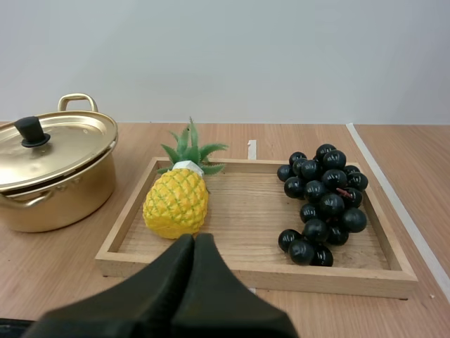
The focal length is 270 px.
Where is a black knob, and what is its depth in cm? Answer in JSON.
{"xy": [29, 127], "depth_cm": 27.7}
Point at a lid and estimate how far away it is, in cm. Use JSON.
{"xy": [38, 155], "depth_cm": 27.4}
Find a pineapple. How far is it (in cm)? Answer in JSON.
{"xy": [176, 205], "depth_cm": 23.1}
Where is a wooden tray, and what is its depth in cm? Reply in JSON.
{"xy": [250, 210], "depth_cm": 29.4}
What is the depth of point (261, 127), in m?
0.466
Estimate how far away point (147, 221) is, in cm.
24.3
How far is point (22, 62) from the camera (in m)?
0.454
